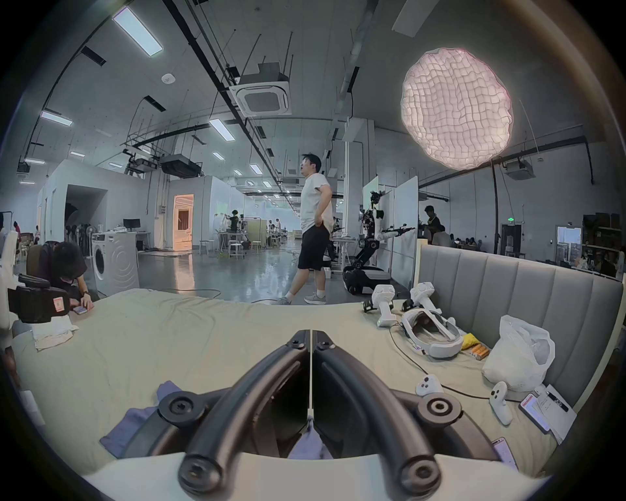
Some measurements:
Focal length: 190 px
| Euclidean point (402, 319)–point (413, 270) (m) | 2.07 |
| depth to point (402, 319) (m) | 0.70 |
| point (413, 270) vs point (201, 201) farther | point (201, 201) |
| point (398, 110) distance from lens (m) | 4.24 |
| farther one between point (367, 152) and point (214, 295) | point (367, 152) |
